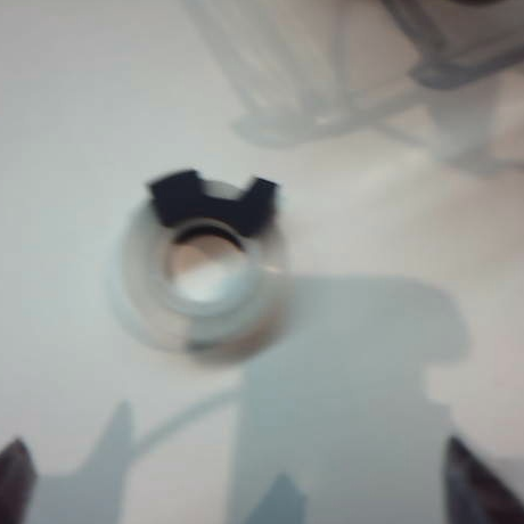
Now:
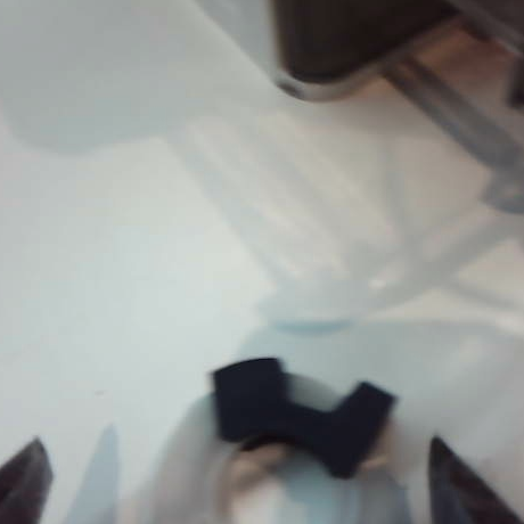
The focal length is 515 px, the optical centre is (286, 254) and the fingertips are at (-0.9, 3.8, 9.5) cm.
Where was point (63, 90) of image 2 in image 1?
out of view
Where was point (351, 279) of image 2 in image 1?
[303, 114]
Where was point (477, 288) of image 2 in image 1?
[397, 130]
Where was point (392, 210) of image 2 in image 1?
[341, 69]
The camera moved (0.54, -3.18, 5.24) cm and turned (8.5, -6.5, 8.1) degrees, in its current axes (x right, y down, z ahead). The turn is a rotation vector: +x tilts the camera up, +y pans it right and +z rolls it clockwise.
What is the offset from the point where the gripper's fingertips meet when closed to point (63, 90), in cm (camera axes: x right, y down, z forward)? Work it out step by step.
Same point in image 1: out of view, so can't triangulate
Depth ≈ 18.9 cm
Right of the camera = (x - centre x) · depth / focal length = (63 - 286) · 18.9 / 515 = -8.2 cm
Down from the camera = (y - centre y) · depth / focal length = (90 - 254) · 18.9 / 515 = -6.0 cm
Offset = (right, down, depth) - fingertips = (-8.2, -6.0, 18.9) - (-0.9, 3.8, 9.5) = (-7.3, -9.8, 9.4) cm
Is that point where the fingertips would close? no
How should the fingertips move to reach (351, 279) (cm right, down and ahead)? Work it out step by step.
Same point in image 1: (303, 114)
Lens distortion: small
Corrected for the turn = (303, 114) rotated by (-8.5, 6.5, -8.1) degrees = (346, 187)
Parallax in y = 187 - 279 = -92 px
Pixels from centre = 187 - 254 = -67 px
Depth = (focal length · move down - pixels from centre · move ahead) / parallax = (515 · (-3.18) - (-67) · 5.24) / (-92) = (-1637.7 - (-351.08)) / (-92) = -1286.62 / (-92) = 14.0 cm
Right of the camera = (x - centre x) · depth / focal length = (351 - 286) · 14.0 / 515 = 1.8 cm
Down from the camera = (y - centre y) · depth / focal length = (279 - 254) · 14.0 / 515 = 0.7 cm
Offset = (right, down, depth) - fingertips = (1.8, 0.7, 14.0) - (-0.9, 3.8, 9.5) = (2.7, -3.1, 4.5) cm
Is that point where the fingertips would close? no
